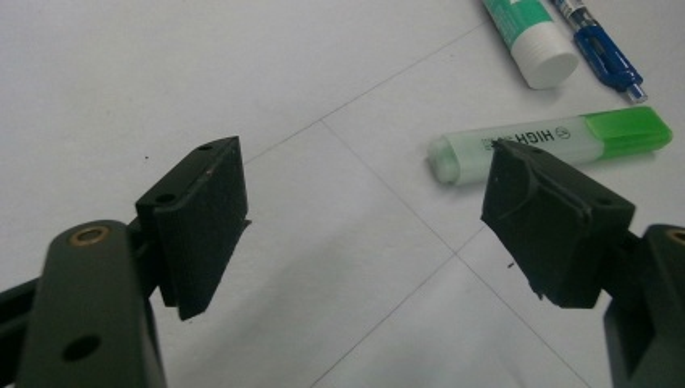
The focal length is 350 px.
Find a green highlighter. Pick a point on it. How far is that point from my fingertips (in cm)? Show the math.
Where the fingertips would meet: at (357, 178), depth ≈ 10.8 cm
Green highlighter: at (558, 141), depth ≈ 16.4 cm
Forward = object depth − fingertip depth = 16.4 − 10.8 = 5.6 cm
Right of the fingertips ≈ 9.7 cm
Down from the fingertips ≈ -2.0 cm
Straight-line distance = √(forward² + right² + down²) = √(5.6² + 9.7² + (-2.0)²) = 11.4 cm
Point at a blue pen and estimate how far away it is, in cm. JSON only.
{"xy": [601, 49], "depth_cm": 20.8}
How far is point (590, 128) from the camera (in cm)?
16.8
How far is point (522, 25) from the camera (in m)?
0.196
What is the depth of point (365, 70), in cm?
20.1
